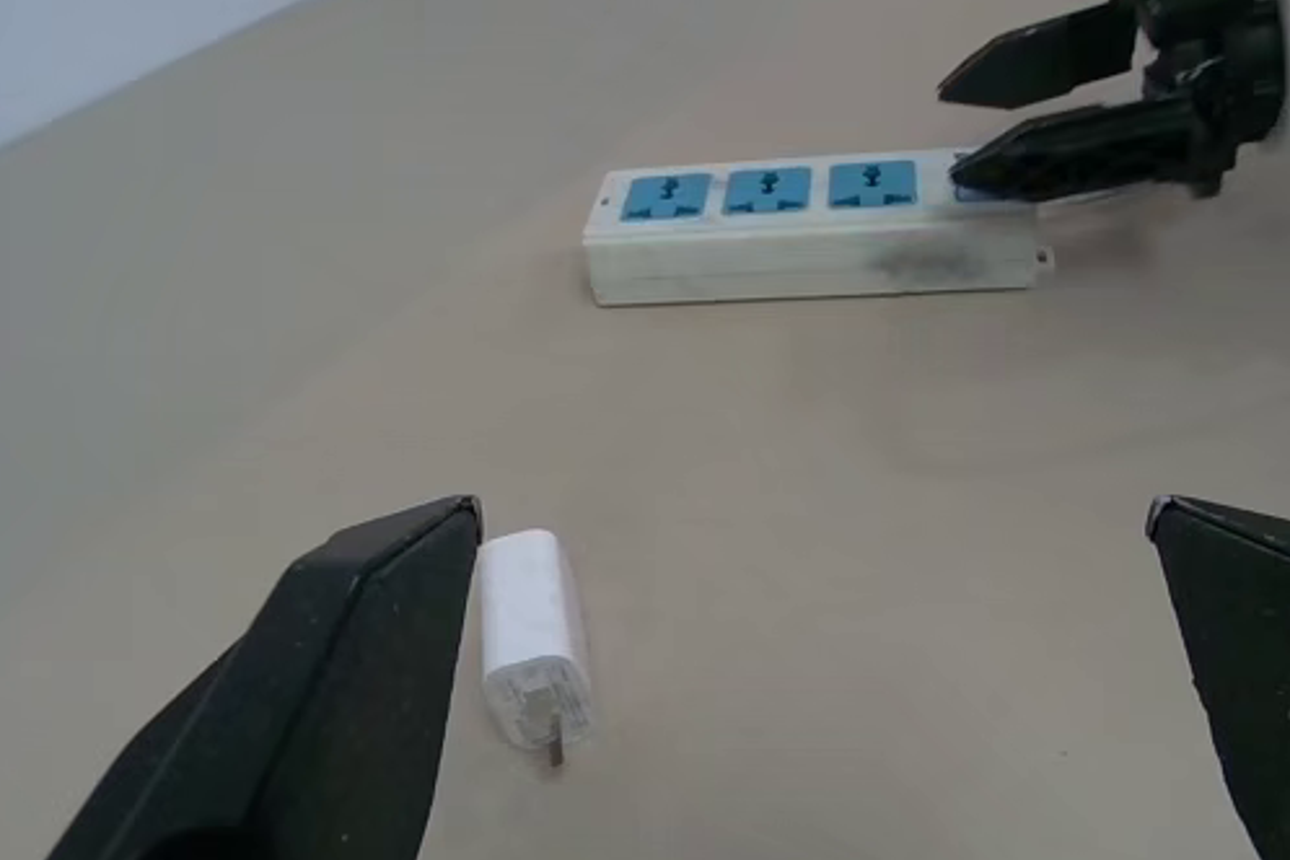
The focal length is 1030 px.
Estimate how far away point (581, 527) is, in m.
0.335
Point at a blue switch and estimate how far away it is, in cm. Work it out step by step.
Position in the image: (757, 192)
Edges: (728, 193), (810, 187)
Apparent size = √((810 - 728)² + (193 - 187)²) = 82 px
True size ≈ 3.3 cm
Distance = focal length · true size / apparent size = 1030 · 3.3 / 82 = 41.5 cm
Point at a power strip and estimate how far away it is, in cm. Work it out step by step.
Position in the image: (822, 226)
Edges: (583, 236), (1033, 217)
Apparent size = √((1033 - 583)² + (236 - 217)²) = 450 px
True size ≈ 17.1 cm
Distance = focal length · true size / apparent size = 1030 · 17.1 / 450 = 39.1 cm
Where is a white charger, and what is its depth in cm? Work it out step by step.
Position in the image: (540, 692)
Edges: (517, 534), (546, 750)
Apparent size = √((546 - 517)² + (750 - 534)²) = 218 px
True size ≈ 5.9 cm
Distance = focal length · true size / apparent size = 1030 · 5.9 / 218 = 27.9 cm
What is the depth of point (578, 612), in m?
0.293
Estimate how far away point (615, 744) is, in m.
0.274
